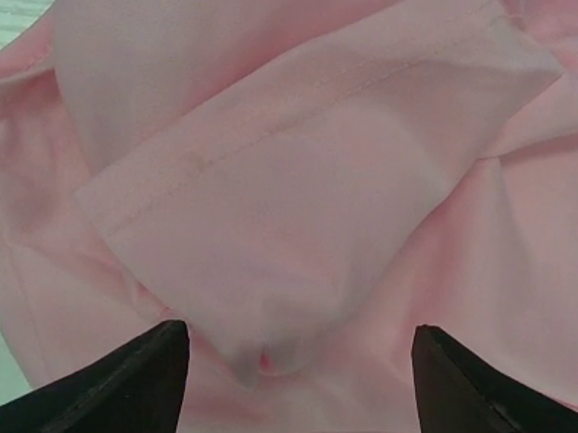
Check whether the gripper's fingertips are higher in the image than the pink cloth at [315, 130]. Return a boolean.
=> false
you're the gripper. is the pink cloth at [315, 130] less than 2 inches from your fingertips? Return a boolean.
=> false
